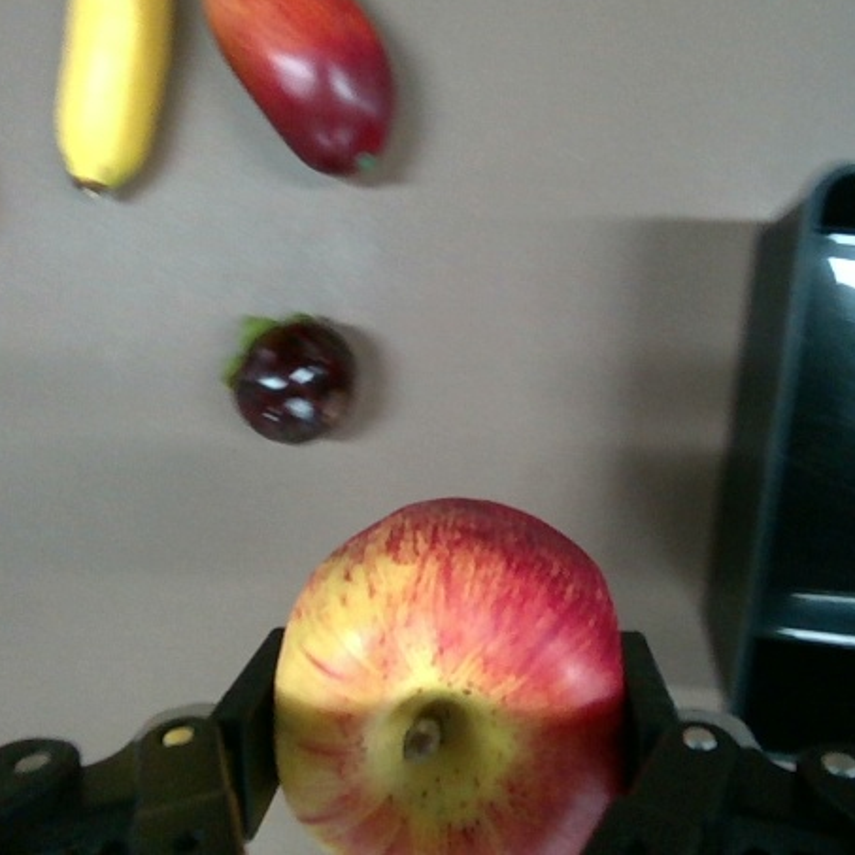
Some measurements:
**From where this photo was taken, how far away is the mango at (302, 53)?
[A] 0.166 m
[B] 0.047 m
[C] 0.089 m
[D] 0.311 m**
D

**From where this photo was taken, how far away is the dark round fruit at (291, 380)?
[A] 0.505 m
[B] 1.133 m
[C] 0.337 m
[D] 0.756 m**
C

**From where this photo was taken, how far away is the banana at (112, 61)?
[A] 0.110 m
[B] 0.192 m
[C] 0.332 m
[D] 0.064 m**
C

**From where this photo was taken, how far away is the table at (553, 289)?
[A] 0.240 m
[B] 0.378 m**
B

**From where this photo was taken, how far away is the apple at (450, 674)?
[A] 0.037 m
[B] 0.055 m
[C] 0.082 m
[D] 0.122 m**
D

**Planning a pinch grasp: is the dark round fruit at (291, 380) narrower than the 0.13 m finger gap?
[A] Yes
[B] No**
A

